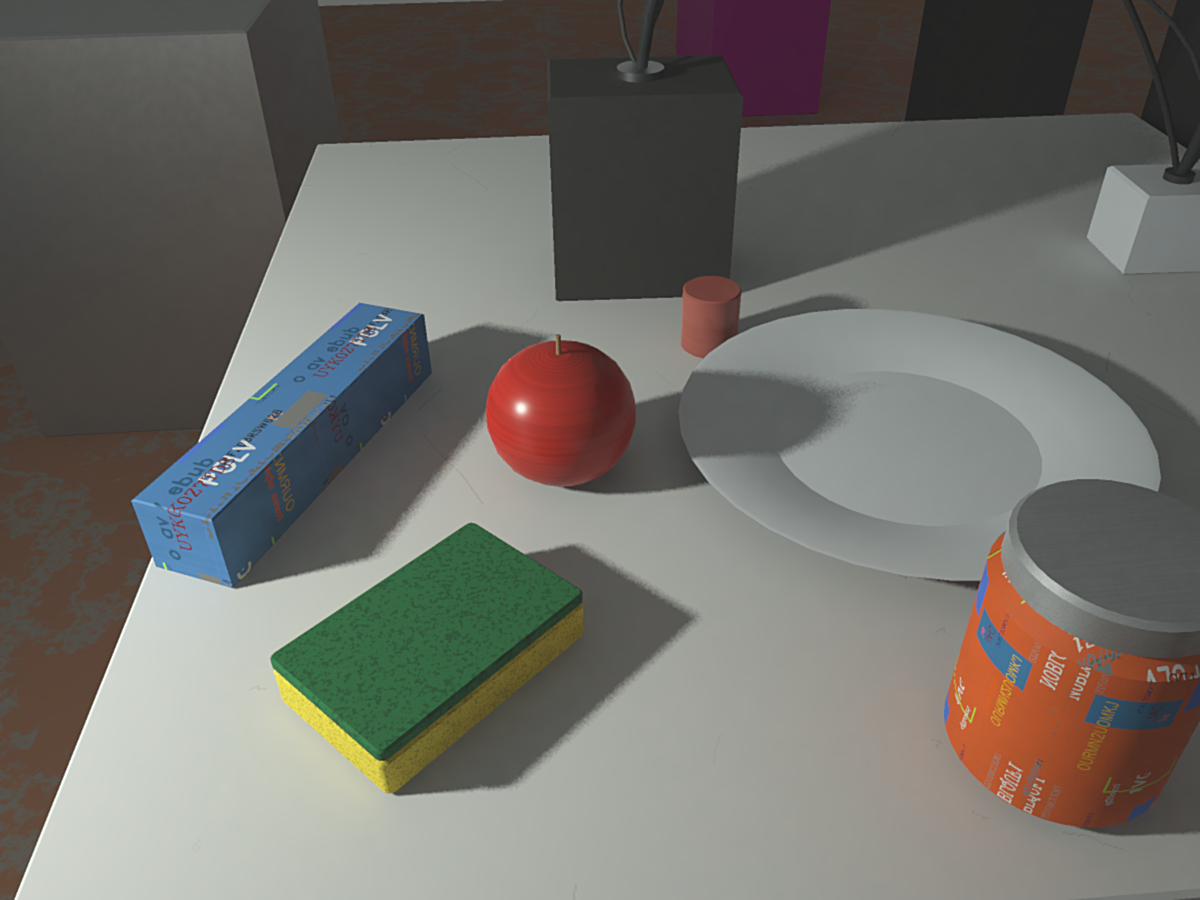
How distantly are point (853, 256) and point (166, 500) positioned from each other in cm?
48.7

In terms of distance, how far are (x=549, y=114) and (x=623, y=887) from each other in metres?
0.43

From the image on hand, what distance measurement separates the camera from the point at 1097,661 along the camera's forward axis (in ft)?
1.00

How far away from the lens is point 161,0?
1.61m

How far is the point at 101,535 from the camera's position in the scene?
5.335 feet

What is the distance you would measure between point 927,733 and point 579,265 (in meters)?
0.38

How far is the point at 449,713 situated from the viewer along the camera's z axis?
1.225 ft

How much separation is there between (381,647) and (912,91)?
2469mm

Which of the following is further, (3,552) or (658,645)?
(3,552)

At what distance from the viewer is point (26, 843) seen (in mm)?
1187

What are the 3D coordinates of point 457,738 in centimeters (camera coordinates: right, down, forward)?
(-5.4, 11.0, 38.3)

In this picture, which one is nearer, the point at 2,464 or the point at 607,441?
the point at 607,441

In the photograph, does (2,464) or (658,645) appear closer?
(658,645)

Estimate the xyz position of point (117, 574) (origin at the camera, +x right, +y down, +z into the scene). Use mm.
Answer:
(-743, 192, 1553)

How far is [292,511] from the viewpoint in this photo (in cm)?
48.5

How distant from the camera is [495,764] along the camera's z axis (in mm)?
377

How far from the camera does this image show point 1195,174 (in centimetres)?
67.1
